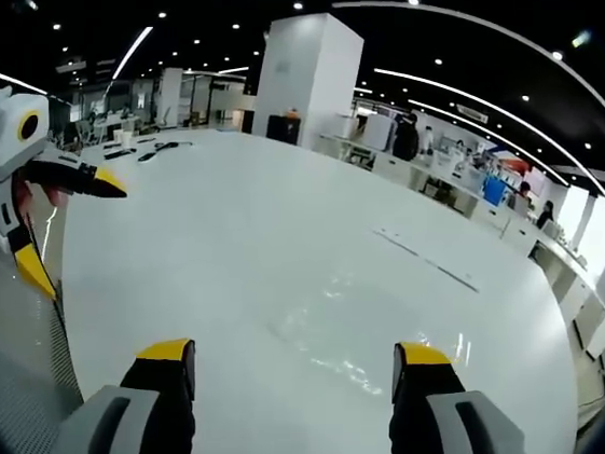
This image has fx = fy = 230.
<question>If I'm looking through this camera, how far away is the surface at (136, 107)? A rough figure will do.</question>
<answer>Approximately 172 inches.</answer>
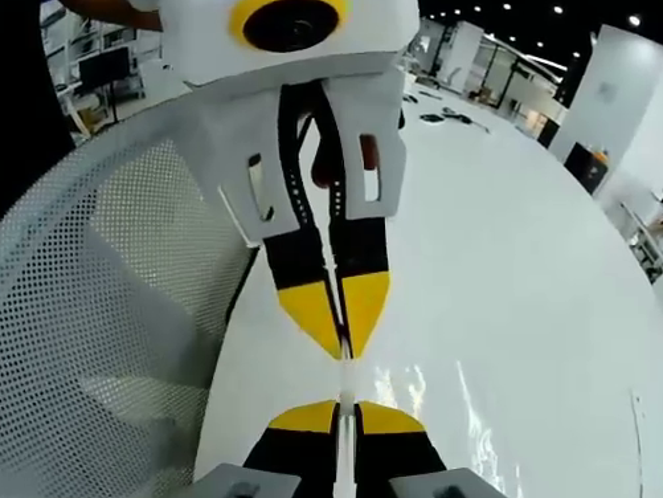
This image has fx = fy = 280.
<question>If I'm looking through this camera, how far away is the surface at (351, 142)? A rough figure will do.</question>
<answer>Approximately 4 inches.</answer>
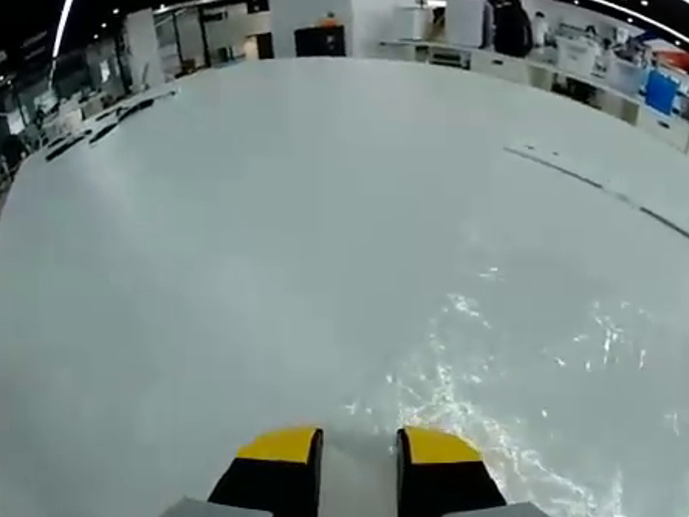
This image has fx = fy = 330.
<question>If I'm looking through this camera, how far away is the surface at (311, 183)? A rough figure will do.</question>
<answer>Approximately 12 inches.</answer>
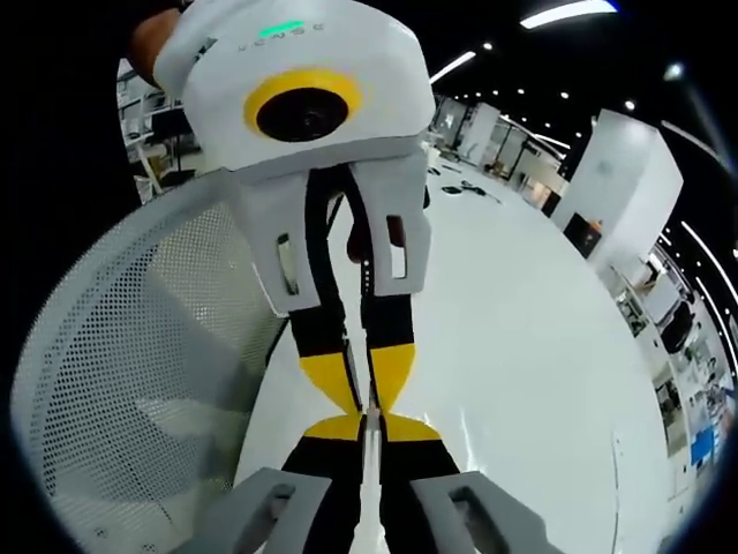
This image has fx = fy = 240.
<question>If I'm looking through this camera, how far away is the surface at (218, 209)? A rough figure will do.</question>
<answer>Approximately 8 inches.</answer>
